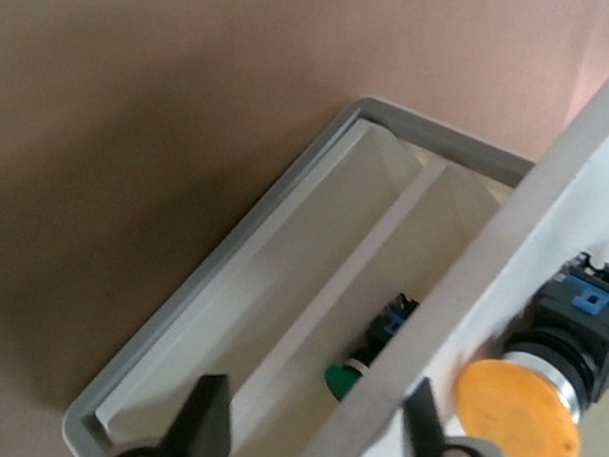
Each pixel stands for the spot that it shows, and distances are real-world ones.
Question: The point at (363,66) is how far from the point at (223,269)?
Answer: Around 6.7 inches, point to point.

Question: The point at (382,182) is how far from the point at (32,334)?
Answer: Around 9.4 inches, point to point.

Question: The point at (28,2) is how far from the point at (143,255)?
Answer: Around 6.2 inches, point to point.

